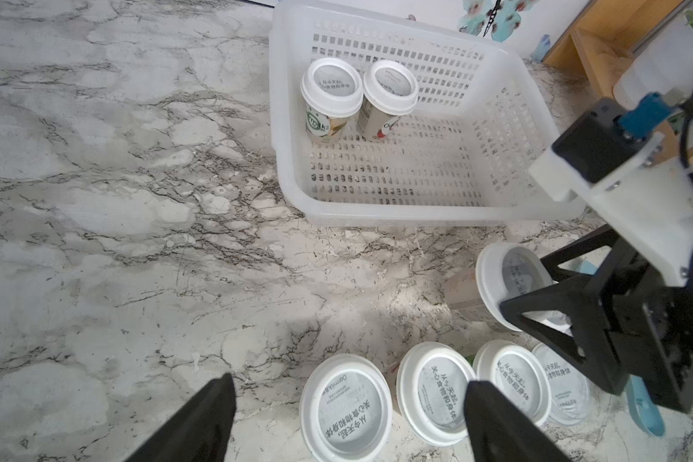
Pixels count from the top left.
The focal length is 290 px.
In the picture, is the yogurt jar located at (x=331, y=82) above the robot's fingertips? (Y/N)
Y.
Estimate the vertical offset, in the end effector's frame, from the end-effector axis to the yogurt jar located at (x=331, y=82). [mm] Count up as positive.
76
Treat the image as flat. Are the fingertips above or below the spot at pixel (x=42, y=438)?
Above.
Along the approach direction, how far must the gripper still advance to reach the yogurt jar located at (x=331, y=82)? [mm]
311
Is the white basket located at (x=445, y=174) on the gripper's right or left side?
right
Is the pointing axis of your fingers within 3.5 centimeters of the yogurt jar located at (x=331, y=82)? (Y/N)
N.
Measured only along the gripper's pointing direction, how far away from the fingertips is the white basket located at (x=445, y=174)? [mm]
356
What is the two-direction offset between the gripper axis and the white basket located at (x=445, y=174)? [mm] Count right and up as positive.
[143, -41]
